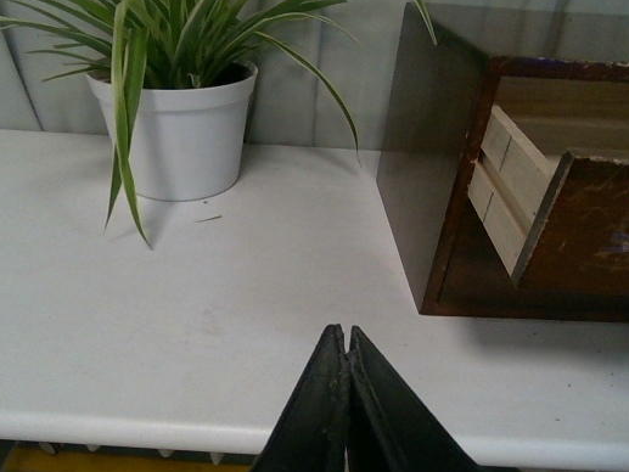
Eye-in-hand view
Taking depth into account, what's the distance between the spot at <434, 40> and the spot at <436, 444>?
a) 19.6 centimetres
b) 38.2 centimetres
b) 38.2 centimetres
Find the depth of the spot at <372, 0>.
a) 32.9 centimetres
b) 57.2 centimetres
b) 57.2 centimetres
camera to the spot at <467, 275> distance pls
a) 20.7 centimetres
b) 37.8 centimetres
b) 37.8 centimetres
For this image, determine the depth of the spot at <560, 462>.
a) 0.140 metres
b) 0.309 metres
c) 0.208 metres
b) 0.309 metres
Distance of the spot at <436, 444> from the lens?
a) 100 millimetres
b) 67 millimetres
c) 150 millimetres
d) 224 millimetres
b) 67 millimetres
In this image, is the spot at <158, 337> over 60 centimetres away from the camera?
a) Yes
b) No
b) No
